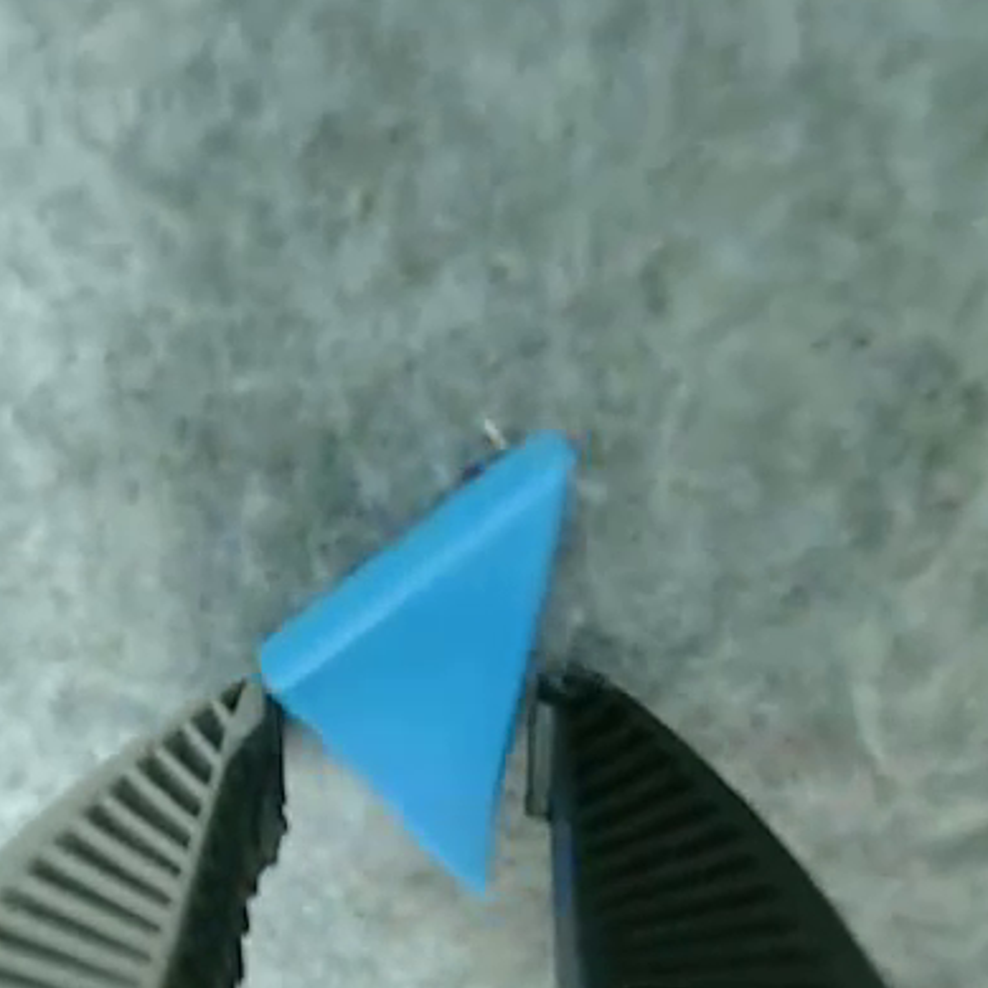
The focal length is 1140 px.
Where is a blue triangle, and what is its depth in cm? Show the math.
Pixel: (400, 666)
Edges: (301, 614), (527, 663)
Apparent size = sqrt((527 - 301)^2 + (663 - 614)^2) = 231 px
Actual size: about 2.2 cm
Distance from the camera = focal length * actual size / apparent size = 1140 * 2.2 / 231 = 10.9 cm
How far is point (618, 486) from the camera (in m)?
0.11
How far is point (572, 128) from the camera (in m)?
0.10
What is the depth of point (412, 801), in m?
0.12
